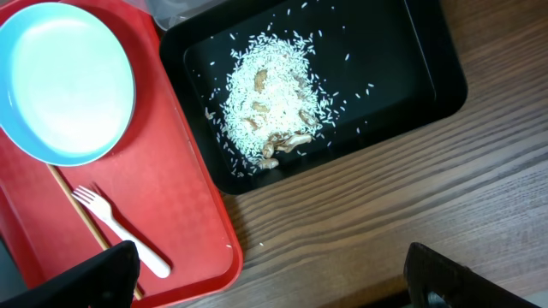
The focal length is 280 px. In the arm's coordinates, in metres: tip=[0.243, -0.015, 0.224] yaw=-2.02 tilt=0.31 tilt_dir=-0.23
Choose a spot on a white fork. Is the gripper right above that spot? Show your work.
White fork: pixel (90, 199)
Where the gripper would land: (286, 158)
Gap right in the picture ≈ -0.250 m
Gap up in the picture ≈ -0.058 m
Picture right, in the arm's axes = (cos(yaw), sin(yaw)) = (cos(-2.02), sin(-2.02)) = (-0.434, -0.901)
Picture up, in the arm's axes = (-sin(yaw), cos(yaw)) = (0.901, -0.434)
Move = gap right * picture right + gap up * picture up = -0.250 * (-0.434, -0.901) + (-0.058) * (0.901, -0.434) = (0.056, 0.250) m
New position = tip + move = (0.243, -0.015) + (0.056, 0.250) = (0.299, 0.235) m
Length of the move = sqrt(0.056^2 + 0.250^2) = 0.256 m
Lined up (within 0.02 m)? 0.256 >= 0.02, so no
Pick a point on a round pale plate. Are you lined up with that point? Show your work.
Round pale plate: pixel (67, 84)
Where the gripper would land: (286, 158)
Gap right in the picture ≈ -0.266 m
Gap up in the picture ≈ 0.087 m
Picture right, in the arm's axes = (cos(yaw), sin(yaw)) = (cos(-2.02), sin(-2.02)) = (-0.434, -0.901)
Picture up, in the arm's axes = (-sin(yaw), cos(yaw)) = (0.901, -0.434)
Move = gap right * picture right + gap up * picture up = -0.266 * (-0.434, -0.901) + 0.087 * (0.901, -0.434) = (0.194, 0.202) m
New position = tip + move = (0.243, -0.015) + (0.194, 0.202) = (0.437, 0.187) m
Length of the move = sqrt(0.194^2 + 0.202^2) = 0.280 m
Lined up (within 0.02 m)? 0.280 >= 0.02, so no
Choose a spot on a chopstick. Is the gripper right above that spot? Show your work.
Chopstick: pixel (65, 188)
Where the gripper would land: (286, 158)
Gap right in the picture ≈ -0.284 m
Gap up in the picture ≈ -0.045 m
Picture right, in the arm's axes = (cos(yaw), sin(yaw)) = (cos(-2.02), sin(-2.02)) = (-0.434, -0.901)
Picture up, in the arm's axes = (-sin(yaw), cos(yaw)) = (0.901, -0.434)
Move = gap right * picture right + gap up * picture up = -0.284 * (-0.434, -0.901) + (-0.045) * (0.901, -0.434) = (0.083, 0.275) m
New position = tip + move = (0.243, -0.015) + (0.083, 0.275) = (0.326, 0.260) m
Length of the move = sqrt(0.083^2 + 0.275^2) = 0.287 m
Lined up (within 0.02 m)? 0.287 >= 0.02, so no
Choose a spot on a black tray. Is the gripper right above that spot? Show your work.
Black tray: pixel (395, 38)
Where the gripper would land: (286, 158)
Gap right in the picture ≈ 0.115 m
Gap up in the picture ≈ 0.132 m
Picture right, in the arm's axes = (cos(yaw), sin(yaw)) = (cos(-2.02), sin(-2.02)) = (-0.434, -0.901)
Picture up, in the arm's axes = (-sin(yaw), cos(yaw)) = (0.901, -0.434)
Move = gap right * picture right + gap up * picture up = 0.115 * (-0.434, -0.901) + 0.132 * (0.901, -0.434) = (0.069, -0.161) m
New position = tip + move = (0.243, -0.015) + (0.069, -0.161) = (0.312, -0.176) m
Length of the move = sqrt(0.069^2 + (-0.161)^2) = 0.175 m
Lined up (within 0.02 m)? 0.175 >= 0.02, so no
